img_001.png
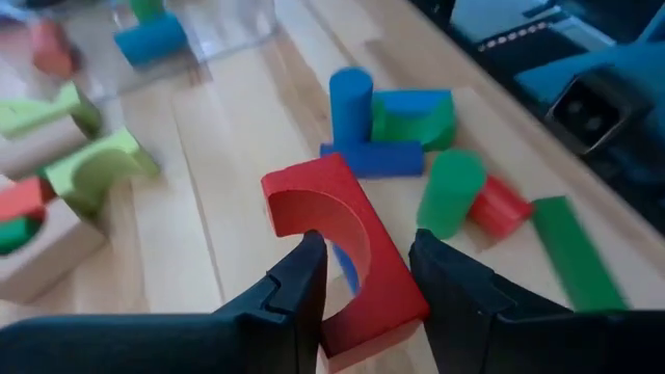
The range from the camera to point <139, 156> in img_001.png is 0.247 meters.
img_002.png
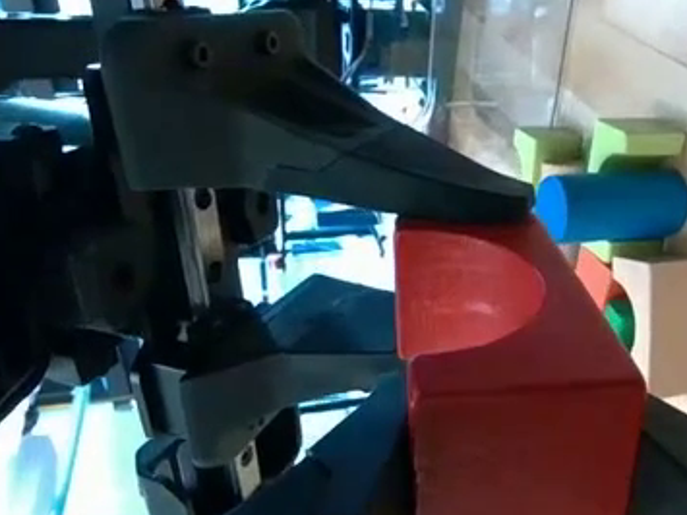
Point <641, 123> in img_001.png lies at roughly 0.216 meters from the camera.
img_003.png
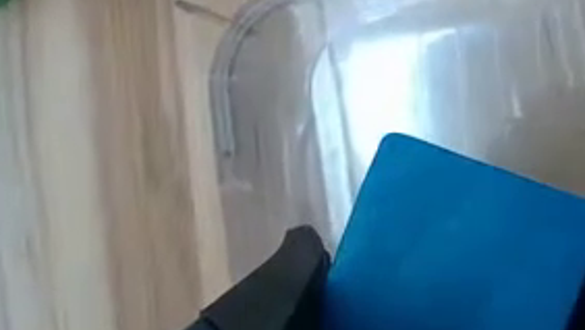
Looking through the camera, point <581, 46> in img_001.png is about 1.556 meters away.
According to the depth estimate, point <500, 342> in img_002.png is 0.084 meters from the camera.
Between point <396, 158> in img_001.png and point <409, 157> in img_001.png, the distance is 0.010 meters.
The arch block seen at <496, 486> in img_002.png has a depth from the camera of 0.077 meters.
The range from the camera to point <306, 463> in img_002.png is 0.072 meters.
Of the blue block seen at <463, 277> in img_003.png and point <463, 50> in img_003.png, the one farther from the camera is point <463, 50> in img_003.png.
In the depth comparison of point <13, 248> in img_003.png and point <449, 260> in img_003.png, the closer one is point <449, 260> in img_003.png.
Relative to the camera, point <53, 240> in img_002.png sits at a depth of 0.144 meters.
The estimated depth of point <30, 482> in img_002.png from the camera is 3.312 meters.
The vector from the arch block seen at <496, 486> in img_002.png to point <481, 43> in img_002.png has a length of 0.464 meters.
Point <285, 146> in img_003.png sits 0.175 meters from the camera.
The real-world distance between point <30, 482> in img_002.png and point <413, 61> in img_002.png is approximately 3.447 meters.
